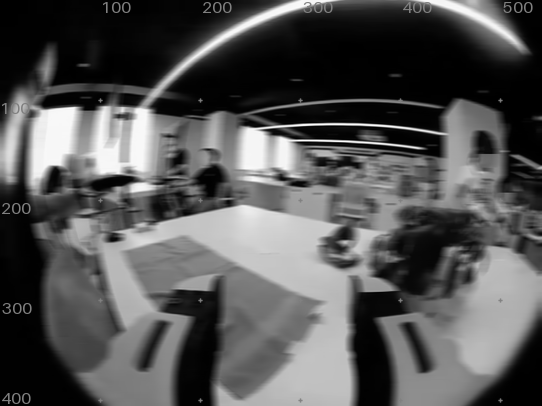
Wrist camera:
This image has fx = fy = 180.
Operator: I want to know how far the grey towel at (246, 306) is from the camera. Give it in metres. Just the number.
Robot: 0.39
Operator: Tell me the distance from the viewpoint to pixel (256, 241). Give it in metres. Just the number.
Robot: 0.81
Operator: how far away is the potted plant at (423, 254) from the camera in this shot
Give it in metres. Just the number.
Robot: 0.30
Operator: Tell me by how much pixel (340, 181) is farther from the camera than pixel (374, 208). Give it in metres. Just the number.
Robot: 1.02
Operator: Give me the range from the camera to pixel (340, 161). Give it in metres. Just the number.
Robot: 5.73
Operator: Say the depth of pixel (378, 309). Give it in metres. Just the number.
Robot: 0.06
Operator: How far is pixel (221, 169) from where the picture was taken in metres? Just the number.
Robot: 2.54
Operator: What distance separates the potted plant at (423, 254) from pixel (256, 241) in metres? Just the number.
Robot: 0.68
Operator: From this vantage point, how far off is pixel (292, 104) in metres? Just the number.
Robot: 4.03
